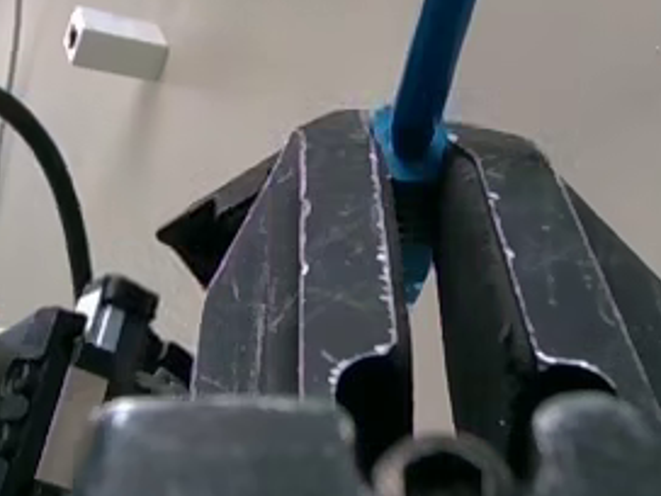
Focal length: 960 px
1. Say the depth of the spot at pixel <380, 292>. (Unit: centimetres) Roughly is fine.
7
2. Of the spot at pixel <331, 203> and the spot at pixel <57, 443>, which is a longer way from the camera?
spot at pixel <57, 443>
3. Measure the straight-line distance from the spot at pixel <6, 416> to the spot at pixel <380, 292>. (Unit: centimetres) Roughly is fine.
11
